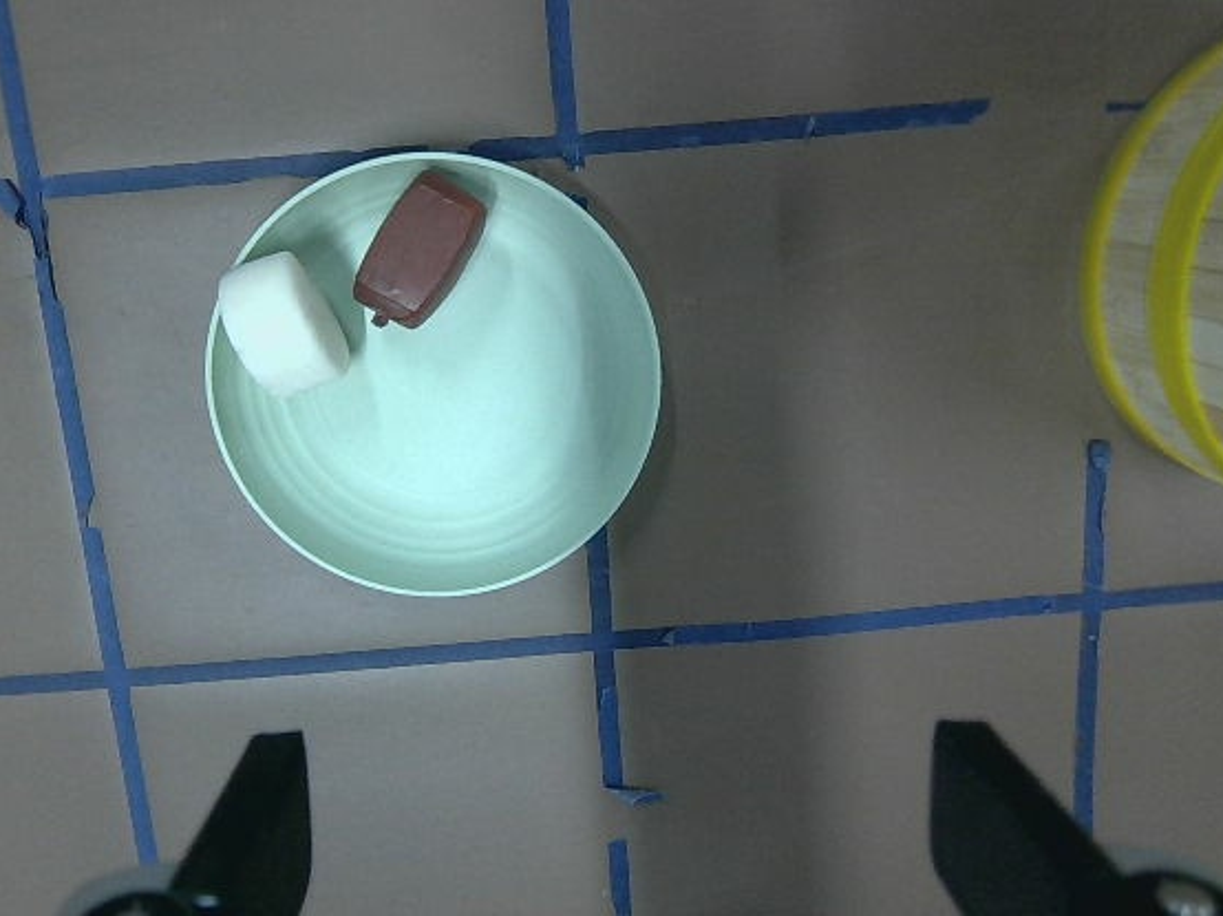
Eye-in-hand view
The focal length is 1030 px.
Does the width of the bun near (285, 325) exceed 2.1 centimeters? Answer yes or no. yes
